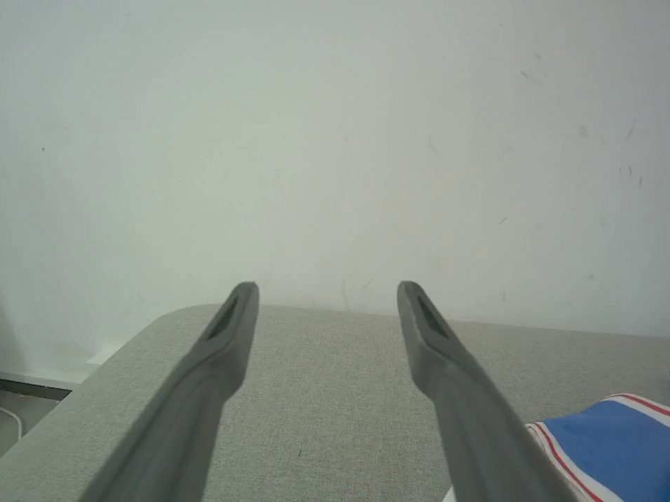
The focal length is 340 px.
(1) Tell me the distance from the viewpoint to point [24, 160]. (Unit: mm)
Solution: 595
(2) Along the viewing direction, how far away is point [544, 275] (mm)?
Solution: 545
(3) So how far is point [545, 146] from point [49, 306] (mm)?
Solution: 981
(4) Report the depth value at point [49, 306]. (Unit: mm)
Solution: 729
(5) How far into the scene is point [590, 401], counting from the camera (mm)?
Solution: 307
